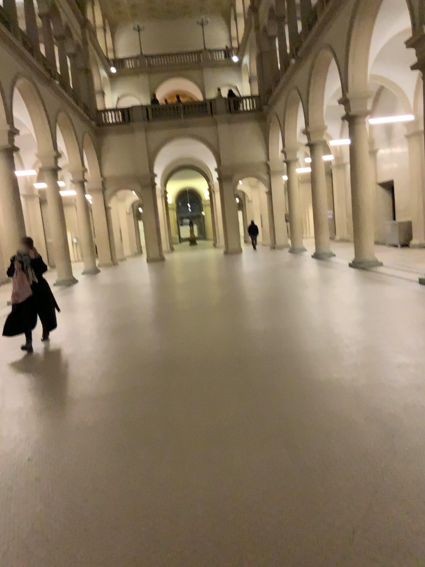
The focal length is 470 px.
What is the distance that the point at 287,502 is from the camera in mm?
2658

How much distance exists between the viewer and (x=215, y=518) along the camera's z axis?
2574mm

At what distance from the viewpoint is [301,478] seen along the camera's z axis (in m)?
2.89

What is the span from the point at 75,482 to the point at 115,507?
0.45 meters

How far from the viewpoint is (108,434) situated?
149 inches

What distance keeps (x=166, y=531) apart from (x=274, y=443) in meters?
1.13

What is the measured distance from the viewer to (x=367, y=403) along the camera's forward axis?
3932mm

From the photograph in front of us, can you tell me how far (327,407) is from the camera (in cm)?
391

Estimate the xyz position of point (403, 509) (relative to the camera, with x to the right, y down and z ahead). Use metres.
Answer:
(1.02, 1.24, 2.51)

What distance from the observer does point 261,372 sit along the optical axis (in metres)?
4.97

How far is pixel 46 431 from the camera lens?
3967 mm

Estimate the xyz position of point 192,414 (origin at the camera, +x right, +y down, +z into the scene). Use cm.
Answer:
(-16, 117, 404)

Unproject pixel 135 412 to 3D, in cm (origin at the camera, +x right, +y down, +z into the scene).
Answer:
(-69, 121, 422)

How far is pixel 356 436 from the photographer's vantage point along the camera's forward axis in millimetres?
3369
